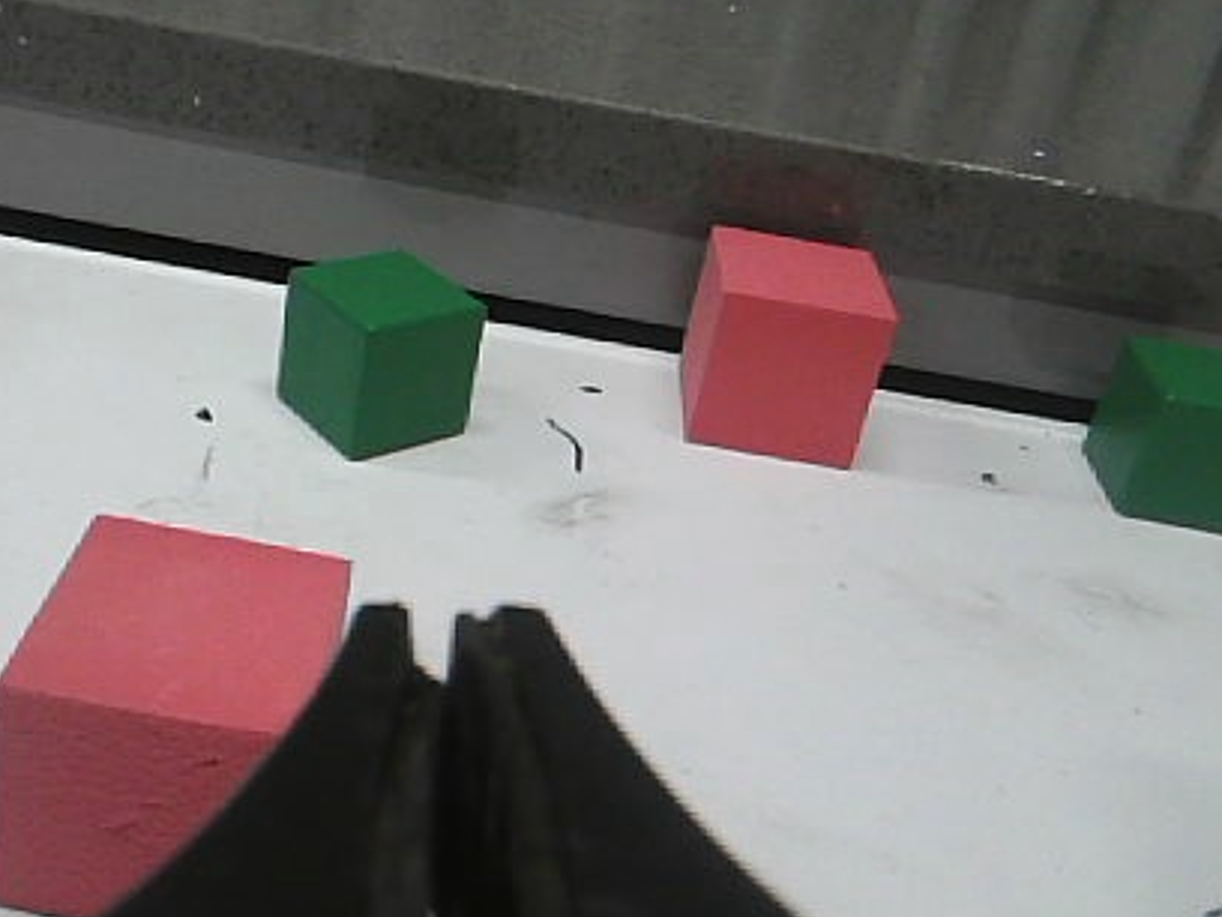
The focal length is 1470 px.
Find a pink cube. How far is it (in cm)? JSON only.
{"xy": [795, 316], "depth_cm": 49.4}
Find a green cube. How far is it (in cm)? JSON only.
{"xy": [381, 331], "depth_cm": 45.6}
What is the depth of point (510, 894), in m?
0.086
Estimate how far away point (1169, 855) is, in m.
0.373
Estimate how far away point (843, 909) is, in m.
0.339
